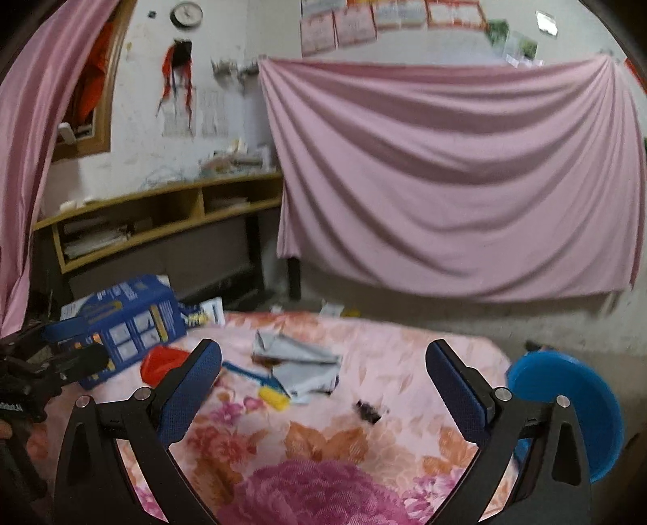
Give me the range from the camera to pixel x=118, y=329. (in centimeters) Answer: 22.4
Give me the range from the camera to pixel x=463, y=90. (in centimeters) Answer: 63.8
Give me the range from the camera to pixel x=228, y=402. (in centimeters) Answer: 20.5
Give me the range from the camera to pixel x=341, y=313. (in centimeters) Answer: 128.4
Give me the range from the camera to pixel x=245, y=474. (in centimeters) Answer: 13.3
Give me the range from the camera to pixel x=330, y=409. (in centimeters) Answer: 21.7
